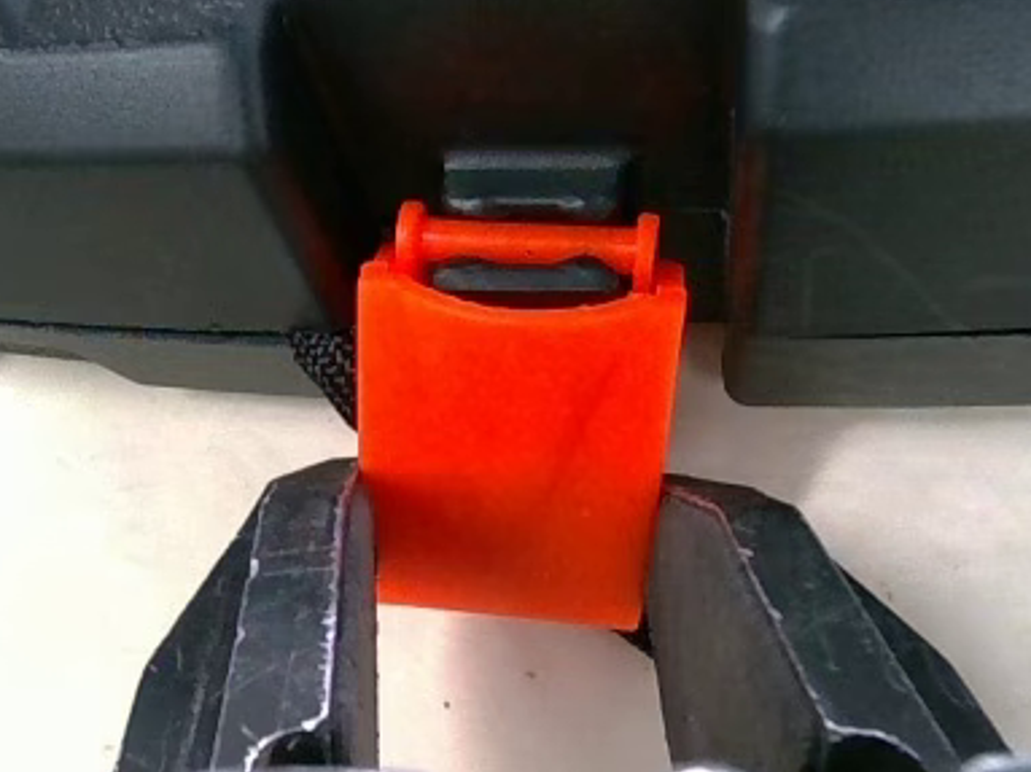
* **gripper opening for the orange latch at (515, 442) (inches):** 1
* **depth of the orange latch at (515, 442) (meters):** 0.10
